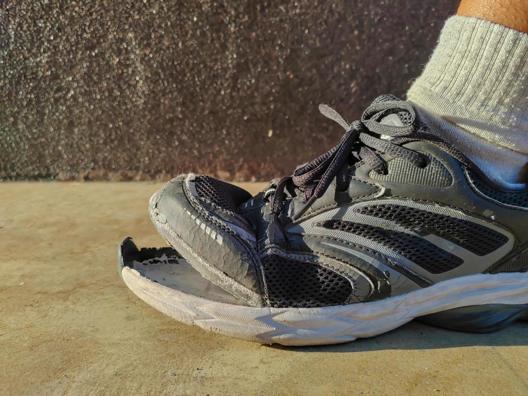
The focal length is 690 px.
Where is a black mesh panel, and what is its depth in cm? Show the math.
Pixel: (440, 226)
Endpoints: (358, 208), (505, 242)
Size in the image = √((505 - 358)² + (242 - 208)²) = 151 px
Physical size ≈ 7.4 cm
Depth = focal length × physical size / size in the image = 690 × 7.4 / 151 = 33.8 cm
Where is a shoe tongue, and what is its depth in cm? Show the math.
Pixel: (391, 113)
Endpoints: (373, 101), (409, 125)
Size in the image = √((409 - 373)² + (125 - 101)²) = 43 px
Physical size ≈ 2.2 cm
Depth = focal length × physical size / size in the image = 690 × 2.2 / 43 = 35.3 cm
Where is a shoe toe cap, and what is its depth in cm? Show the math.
Pixel: (210, 232)
Endpoints: (171, 180), (261, 303)
Size in the image = √((261 - 171)² + (303 - 180)²) = 152 px
Physical size ≈ 7.8 cm
Depth = focal length × physical size / size in the image = 690 × 7.8 / 152 = 35.4 cm
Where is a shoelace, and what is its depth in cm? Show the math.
Pixel: (342, 156)
Endpoints: (272, 201), (415, 114)
Size in the image = √((415 - 272)² + (201 - 114)²) = 167 px
Physical size ≈ 8.6 cm
Depth = focal length × physical size / size in the image = 690 × 8.6 / 167 = 35.5 cm
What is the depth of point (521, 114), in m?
0.342
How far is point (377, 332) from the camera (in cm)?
34.4
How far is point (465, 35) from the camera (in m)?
0.345
